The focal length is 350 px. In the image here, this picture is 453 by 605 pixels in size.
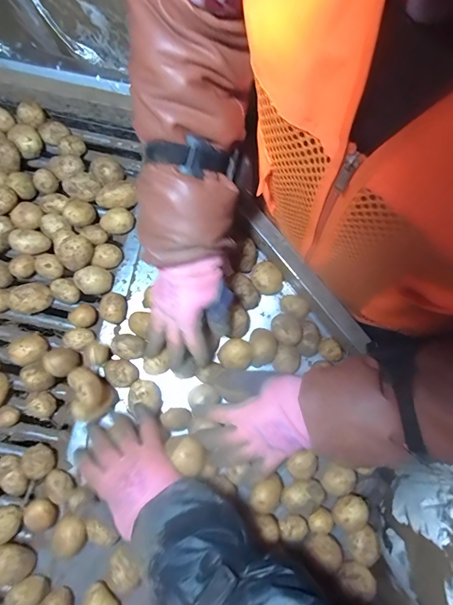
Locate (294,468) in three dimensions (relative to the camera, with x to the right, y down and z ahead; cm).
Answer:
(8.8, 21.5, 46.1)

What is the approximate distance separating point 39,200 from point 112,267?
0.143 metres

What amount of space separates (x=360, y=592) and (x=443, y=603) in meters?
0.186

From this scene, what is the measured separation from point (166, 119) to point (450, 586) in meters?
0.725

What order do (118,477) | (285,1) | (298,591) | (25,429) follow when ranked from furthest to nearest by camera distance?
(25,429), (118,477), (298,591), (285,1)

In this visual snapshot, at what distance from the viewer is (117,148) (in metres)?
0.586

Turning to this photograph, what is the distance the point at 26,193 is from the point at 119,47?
0.440 m

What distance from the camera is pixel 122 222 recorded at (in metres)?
0.525

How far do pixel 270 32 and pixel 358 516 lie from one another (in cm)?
49.3

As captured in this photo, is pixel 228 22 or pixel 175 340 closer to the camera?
pixel 228 22

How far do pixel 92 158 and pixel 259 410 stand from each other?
0.466 metres

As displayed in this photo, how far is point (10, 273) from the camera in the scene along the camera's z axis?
50.6cm

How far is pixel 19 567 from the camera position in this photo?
440 millimetres

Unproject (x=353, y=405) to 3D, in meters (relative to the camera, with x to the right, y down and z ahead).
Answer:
(0.122, 0.098, 0.339)

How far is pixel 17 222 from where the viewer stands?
0.519 m

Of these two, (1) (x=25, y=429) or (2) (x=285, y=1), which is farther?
(1) (x=25, y=429)

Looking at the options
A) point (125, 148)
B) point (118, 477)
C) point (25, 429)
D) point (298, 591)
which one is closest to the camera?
point (298, 591)

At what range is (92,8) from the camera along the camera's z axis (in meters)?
0.683

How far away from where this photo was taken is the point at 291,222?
40.1cm

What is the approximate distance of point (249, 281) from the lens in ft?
1.646

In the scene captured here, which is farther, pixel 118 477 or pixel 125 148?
pixel 125 148

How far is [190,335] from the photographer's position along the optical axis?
0.419 meters

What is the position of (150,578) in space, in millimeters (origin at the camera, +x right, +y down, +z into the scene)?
(-73, 262, 337)
